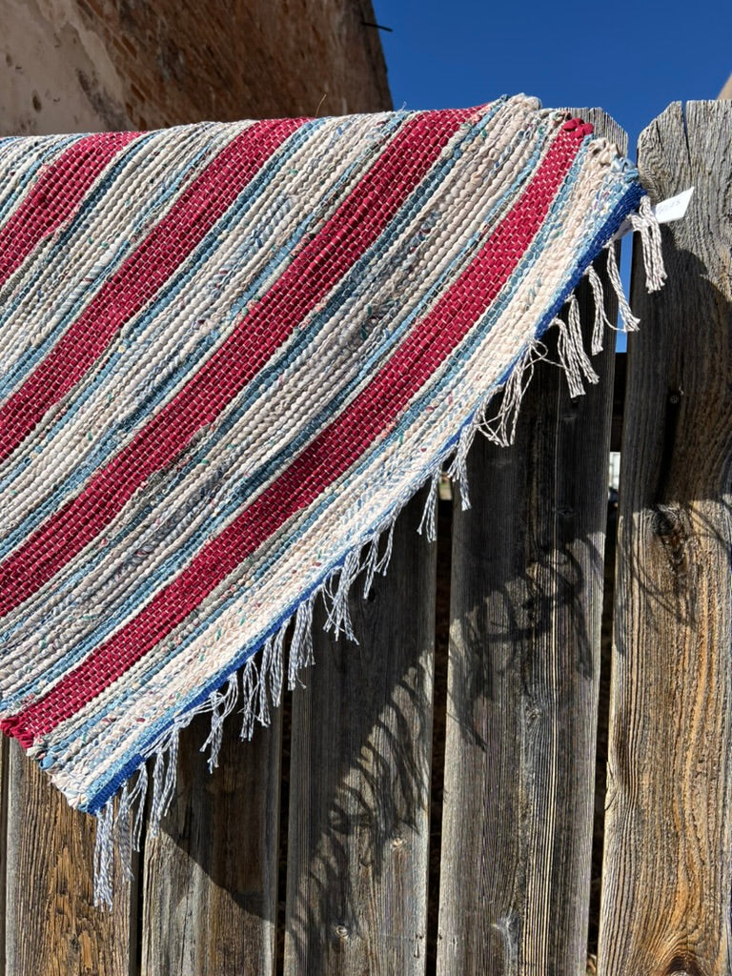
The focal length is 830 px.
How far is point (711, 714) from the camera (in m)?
0.769
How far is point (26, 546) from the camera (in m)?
0.803
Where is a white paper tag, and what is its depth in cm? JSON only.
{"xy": [662, 212], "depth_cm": 73.1}
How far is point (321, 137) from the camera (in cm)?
77.1
